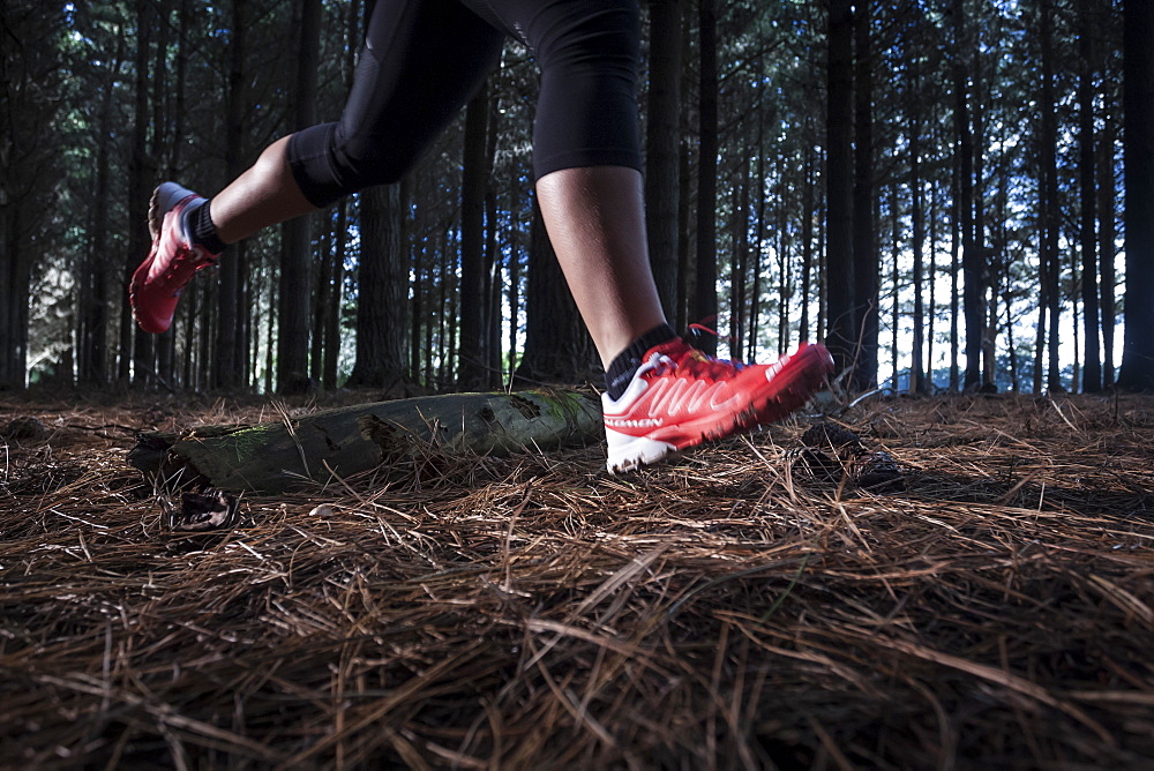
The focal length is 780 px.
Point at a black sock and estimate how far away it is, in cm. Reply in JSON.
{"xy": [634, 359], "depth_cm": 93.4}
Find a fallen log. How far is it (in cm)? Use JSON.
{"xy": [364, 440], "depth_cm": 111.7}
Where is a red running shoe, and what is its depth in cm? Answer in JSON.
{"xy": [703, 401], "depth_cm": 87.1}
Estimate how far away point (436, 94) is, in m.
1.140
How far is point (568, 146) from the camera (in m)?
0.943
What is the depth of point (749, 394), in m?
0.834
